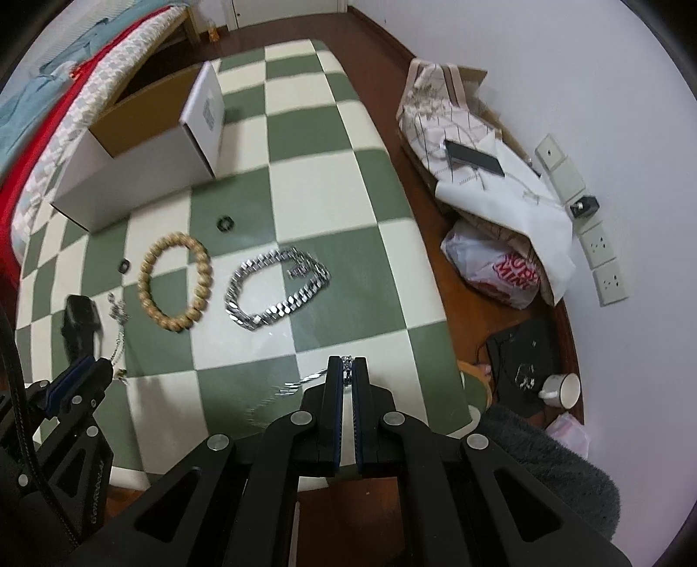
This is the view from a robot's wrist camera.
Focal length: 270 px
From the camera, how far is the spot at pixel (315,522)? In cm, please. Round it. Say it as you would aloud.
Forty-eight centimetres

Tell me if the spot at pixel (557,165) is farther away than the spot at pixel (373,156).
Yes

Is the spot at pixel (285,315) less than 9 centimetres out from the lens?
No

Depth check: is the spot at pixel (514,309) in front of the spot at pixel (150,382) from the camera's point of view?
No

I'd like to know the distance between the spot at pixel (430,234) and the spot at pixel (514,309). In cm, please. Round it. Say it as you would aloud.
Thirty-one centimetres

